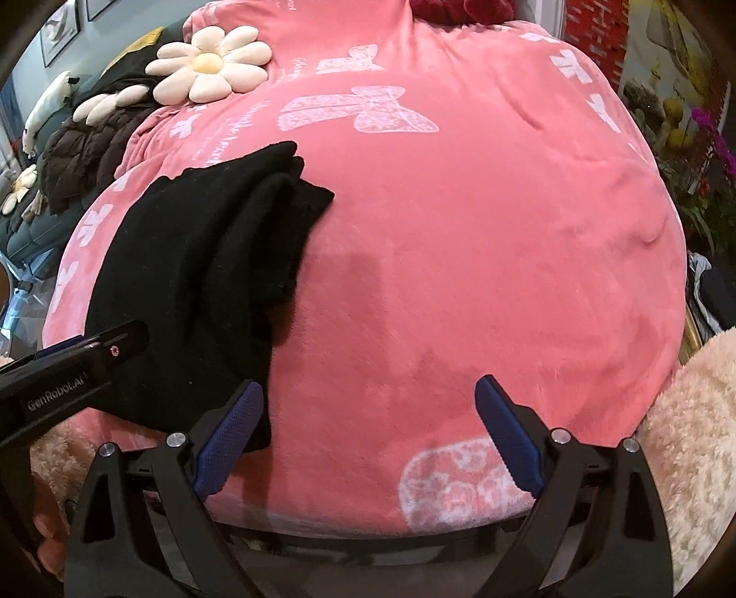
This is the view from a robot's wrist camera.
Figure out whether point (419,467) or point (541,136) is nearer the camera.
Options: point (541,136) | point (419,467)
point (419,467)
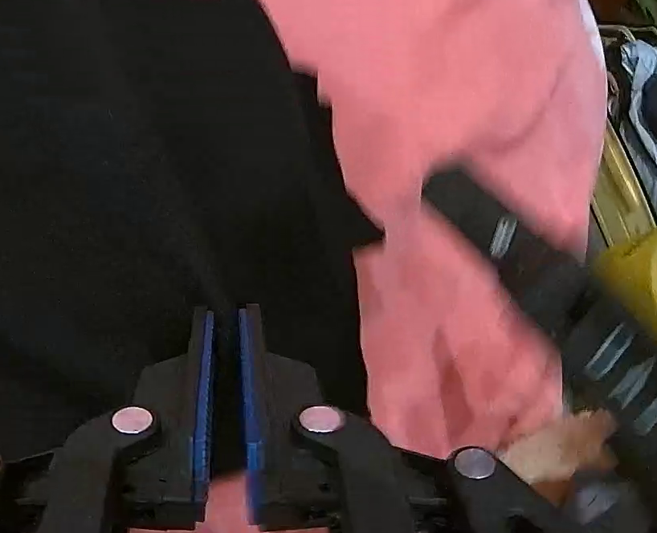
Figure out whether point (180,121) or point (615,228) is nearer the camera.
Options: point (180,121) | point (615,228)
point (180,121)
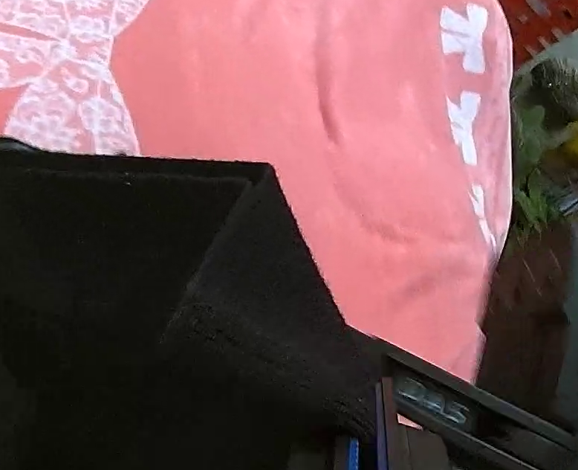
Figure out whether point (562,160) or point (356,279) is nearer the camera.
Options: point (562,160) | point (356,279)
point (356,279)
